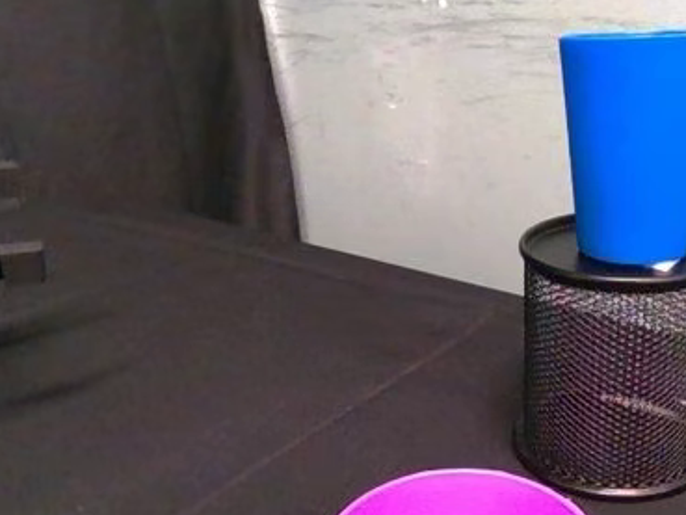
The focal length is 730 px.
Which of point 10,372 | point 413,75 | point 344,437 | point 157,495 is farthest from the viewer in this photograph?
point 413,75

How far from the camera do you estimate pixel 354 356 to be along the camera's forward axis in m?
0.435

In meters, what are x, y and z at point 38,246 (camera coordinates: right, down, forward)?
(-0.143, -0.004, 0.364)

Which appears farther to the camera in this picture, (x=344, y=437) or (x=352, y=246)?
(x=352, y=246)

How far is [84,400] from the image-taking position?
413 mm

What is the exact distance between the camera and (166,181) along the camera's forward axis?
973 millimetres

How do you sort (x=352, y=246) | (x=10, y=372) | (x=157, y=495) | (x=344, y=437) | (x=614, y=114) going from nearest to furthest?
(x=614, y=114) → (x=157, y=495) → (x=344, y=437) → (x=10, y=372) → (x=352, y=246)

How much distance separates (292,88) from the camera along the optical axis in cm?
105.0

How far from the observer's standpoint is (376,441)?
1.130ft

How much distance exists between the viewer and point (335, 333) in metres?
0.467

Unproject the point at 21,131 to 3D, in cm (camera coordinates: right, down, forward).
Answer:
(-35.0, -13.7, 85.9)

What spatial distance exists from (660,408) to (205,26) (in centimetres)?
83.5

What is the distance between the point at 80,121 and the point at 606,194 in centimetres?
75.4

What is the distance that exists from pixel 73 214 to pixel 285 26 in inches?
15.63

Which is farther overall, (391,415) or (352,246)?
(352,246)

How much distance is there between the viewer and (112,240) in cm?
70.5

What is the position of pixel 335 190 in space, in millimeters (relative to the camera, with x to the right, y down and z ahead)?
(-8, -92, 1047)

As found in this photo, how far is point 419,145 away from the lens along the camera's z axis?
2.975 feet

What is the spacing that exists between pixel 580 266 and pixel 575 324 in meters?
0.022

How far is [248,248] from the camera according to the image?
65.0cm

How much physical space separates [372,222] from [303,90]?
0.204 meters

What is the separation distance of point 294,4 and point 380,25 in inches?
6.22

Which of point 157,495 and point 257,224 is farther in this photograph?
point 257,224
